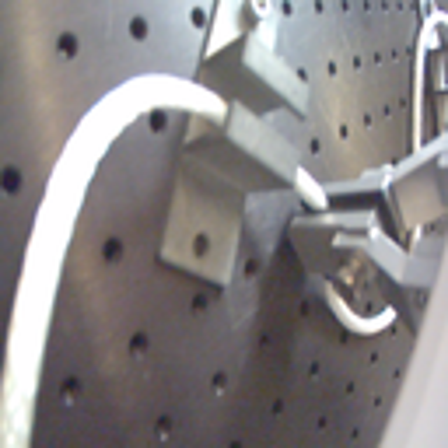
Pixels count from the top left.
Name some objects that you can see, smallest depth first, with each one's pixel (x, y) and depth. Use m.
1. gray metal bracket: [218, 169], 0.122 m
2. white cable: [365, 327], 0.183 m
3. white cable: [432, 22], 0.239 m

